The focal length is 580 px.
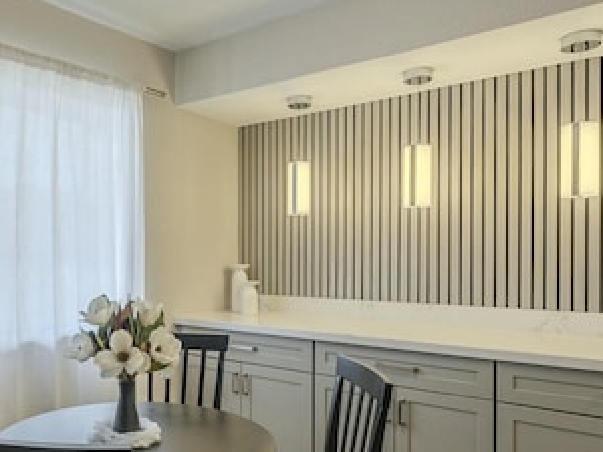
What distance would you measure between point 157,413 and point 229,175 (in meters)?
2.23

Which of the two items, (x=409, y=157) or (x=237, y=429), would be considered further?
(x=409, y=157)

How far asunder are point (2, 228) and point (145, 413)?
107cm

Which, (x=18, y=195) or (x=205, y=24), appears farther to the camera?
(x=205, y=24)

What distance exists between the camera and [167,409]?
2.07 metres

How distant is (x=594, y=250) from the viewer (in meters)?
3.02

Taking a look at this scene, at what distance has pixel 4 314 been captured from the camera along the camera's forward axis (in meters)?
2.35

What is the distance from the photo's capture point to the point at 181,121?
3563mm

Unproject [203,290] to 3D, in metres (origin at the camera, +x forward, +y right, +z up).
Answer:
(3.67, -0.64, -0.42)

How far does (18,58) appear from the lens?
2480 mm

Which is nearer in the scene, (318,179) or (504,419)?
(504,419)

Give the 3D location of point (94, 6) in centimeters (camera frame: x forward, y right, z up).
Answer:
(285, -106, 112)

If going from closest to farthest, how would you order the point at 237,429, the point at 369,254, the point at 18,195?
1. the point at 237,429
2. the point at 18,195
3. the point at 369,254

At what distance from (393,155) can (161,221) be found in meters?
1.39

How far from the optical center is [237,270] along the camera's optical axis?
153 inches

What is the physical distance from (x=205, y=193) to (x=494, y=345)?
6.33 ft

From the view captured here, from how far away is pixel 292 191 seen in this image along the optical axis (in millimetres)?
3423

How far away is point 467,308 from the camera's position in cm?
331

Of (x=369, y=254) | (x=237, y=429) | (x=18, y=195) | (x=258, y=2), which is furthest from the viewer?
(x=369, y=254)

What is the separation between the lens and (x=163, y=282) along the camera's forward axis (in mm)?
3337

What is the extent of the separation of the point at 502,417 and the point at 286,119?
7.28ft

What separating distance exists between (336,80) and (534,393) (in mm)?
1718

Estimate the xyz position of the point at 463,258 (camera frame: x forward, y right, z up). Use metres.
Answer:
(3.33, 0.81, -0.18)
